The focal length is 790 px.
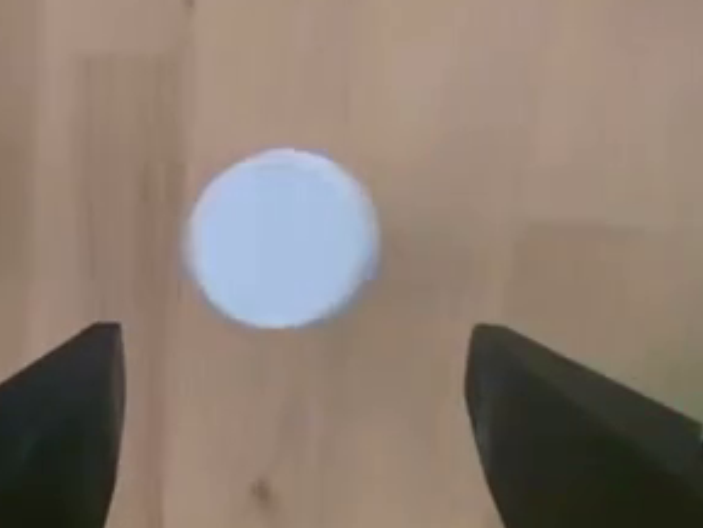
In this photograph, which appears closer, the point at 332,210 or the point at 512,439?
the point at 512,439

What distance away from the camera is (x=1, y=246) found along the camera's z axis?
230 mm

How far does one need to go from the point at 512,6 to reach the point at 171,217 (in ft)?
0.366

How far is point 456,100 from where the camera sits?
225mm

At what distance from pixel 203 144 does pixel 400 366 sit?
85 mm

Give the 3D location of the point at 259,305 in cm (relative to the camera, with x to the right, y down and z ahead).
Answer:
(-1.9, 0.8, 16.0)

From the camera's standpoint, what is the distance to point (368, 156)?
22.7 cm

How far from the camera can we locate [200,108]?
22.7 centimetres

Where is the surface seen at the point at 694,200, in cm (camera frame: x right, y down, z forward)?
(8.8, -1.7, 22.6)

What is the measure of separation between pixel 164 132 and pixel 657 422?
0.177 meters

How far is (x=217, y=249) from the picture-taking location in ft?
0.520

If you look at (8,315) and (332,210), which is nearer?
(332,210)

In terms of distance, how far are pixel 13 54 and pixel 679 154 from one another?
0.628ft

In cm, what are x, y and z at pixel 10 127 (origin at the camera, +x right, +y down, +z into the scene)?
(-10.5, -4.2, 22.8)

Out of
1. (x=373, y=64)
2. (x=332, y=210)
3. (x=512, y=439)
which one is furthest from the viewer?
(x=373, y=64)

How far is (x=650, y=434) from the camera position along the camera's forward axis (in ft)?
0.256

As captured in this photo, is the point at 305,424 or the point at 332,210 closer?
the point at 332,210

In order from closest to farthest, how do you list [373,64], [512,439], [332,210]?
[512,439], [332,210], [373,64]

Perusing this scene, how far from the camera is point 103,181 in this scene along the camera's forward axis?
0.229 meters

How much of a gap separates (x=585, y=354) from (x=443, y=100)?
0.259 ft

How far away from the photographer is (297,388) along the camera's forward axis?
0.231 metres

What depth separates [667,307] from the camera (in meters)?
0.227

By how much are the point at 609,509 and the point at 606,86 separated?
6.63 inches
